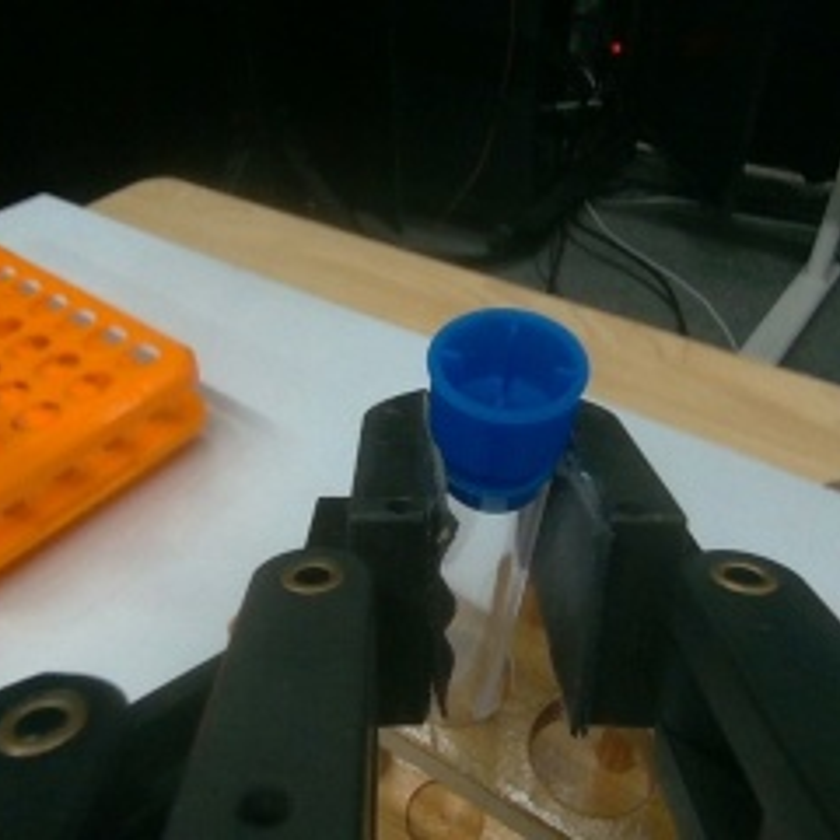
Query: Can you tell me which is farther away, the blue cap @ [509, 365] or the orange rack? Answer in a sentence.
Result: Of the blue cap @ [509, 365] and the orange rack, the one sitting further away is the orange rack.
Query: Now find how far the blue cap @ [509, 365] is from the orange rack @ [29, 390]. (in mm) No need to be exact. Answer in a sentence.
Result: The direct distance between the orange rack @ [29, 390] and the blue cap @ [509, 365] works out to 259 mm.
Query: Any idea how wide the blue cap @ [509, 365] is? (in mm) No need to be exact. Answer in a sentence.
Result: A grasp on the blue cap @ [509, 365] requires a jaw opening of about 14 mm.
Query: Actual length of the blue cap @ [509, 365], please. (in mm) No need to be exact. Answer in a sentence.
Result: A ruler laid along the blue cap @ [509, 365] would read about 22 mm.
